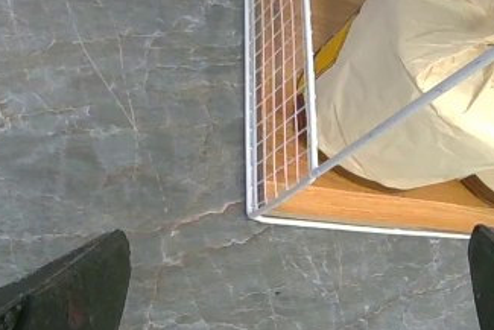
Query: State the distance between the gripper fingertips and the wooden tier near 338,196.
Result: 23.6 centimeters
